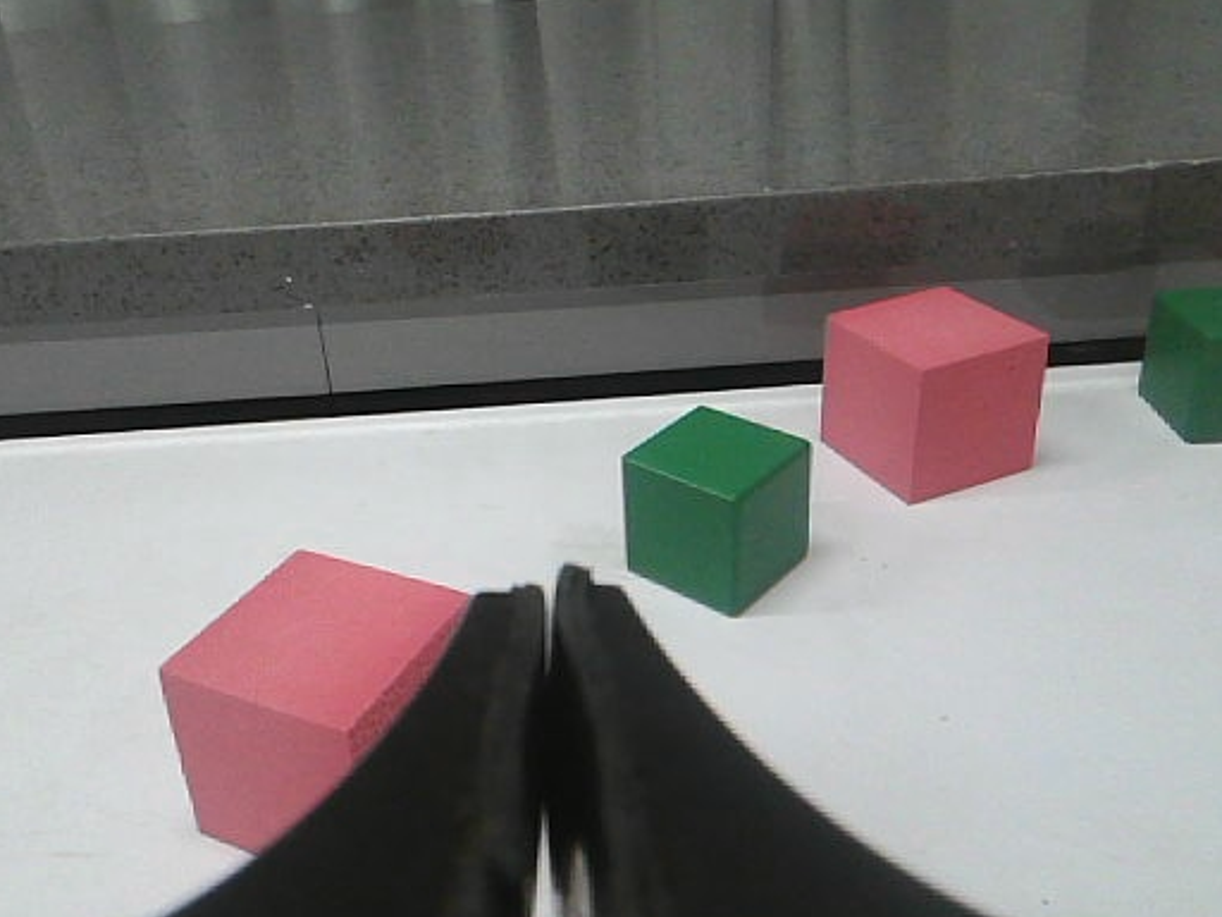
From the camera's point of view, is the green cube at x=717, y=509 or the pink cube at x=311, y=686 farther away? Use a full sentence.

For the pink cube at x=311, y=686 versus the green cube at x=717, y=509, the deeper object is the green cube.

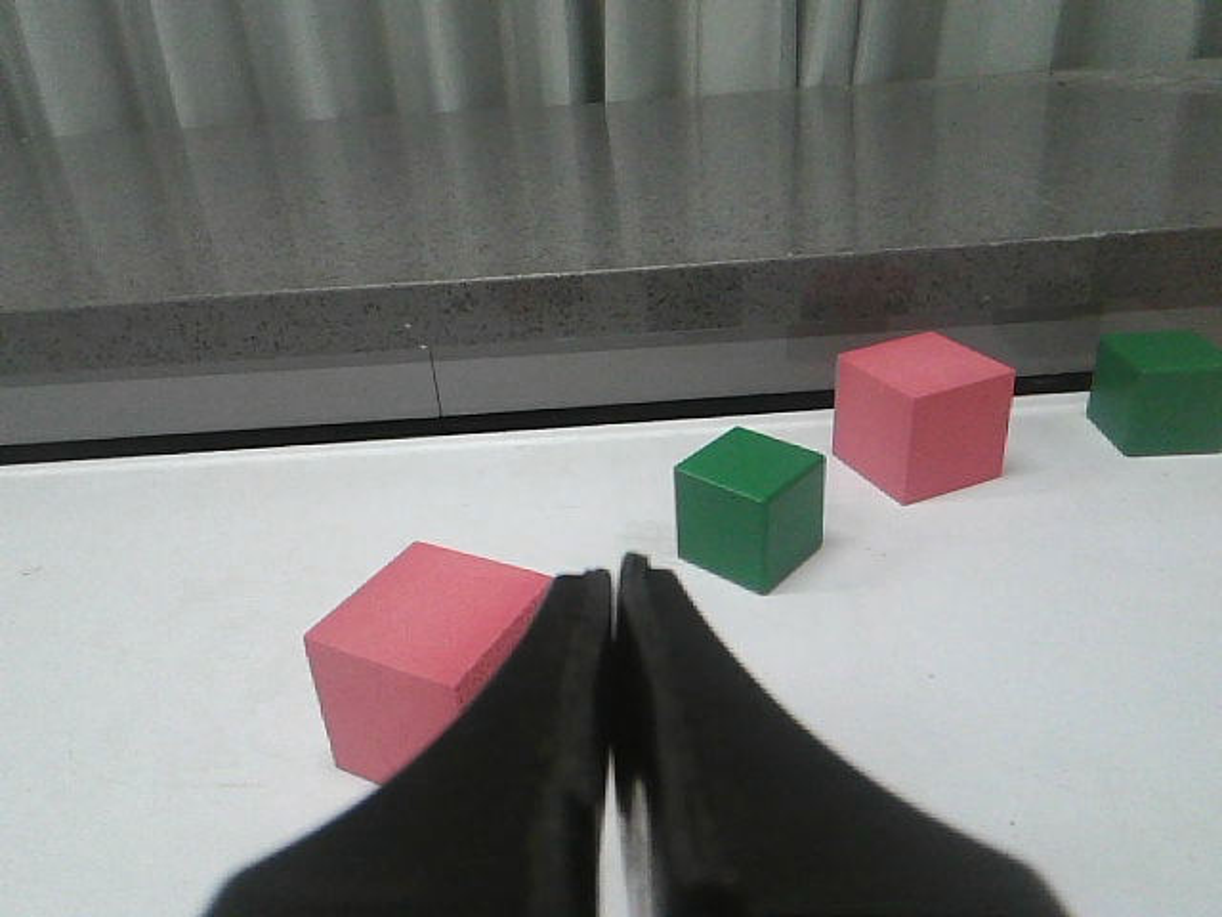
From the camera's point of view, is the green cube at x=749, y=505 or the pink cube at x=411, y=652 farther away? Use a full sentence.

For the pink cube at x=411, y=652 versus the green cube at x=749, y=505, the deeper object is the green cube.

